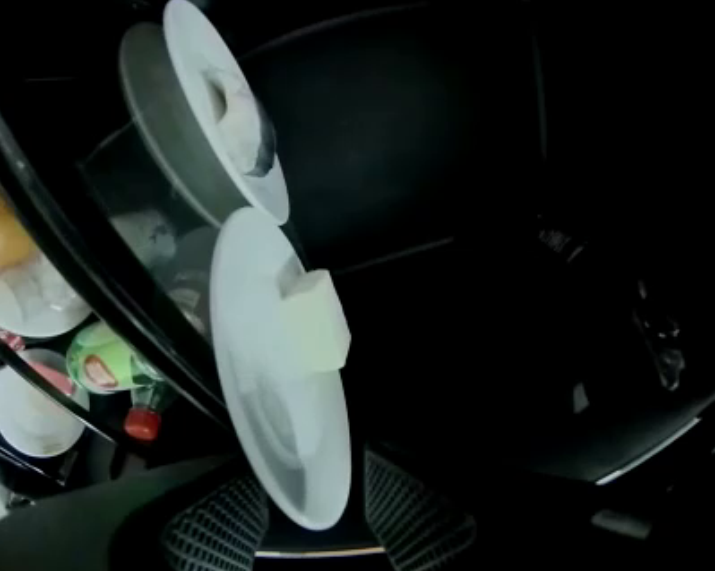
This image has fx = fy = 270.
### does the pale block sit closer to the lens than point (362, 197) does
yep

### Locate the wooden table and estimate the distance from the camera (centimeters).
This image doesn't seem to have a wooden table in it.

